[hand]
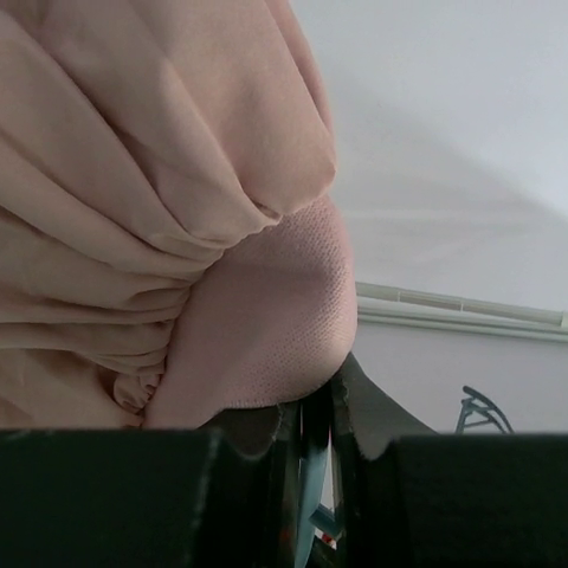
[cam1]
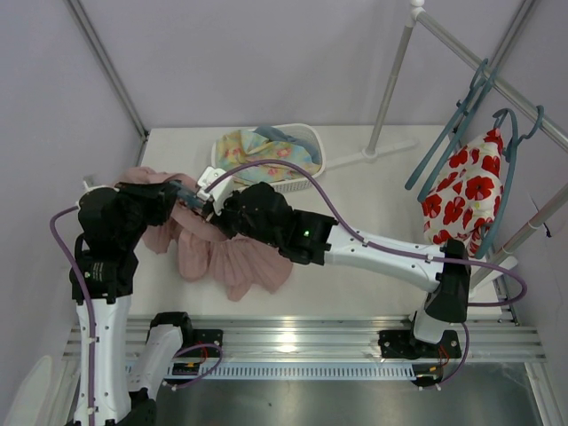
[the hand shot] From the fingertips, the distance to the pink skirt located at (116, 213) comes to seven centimetres.
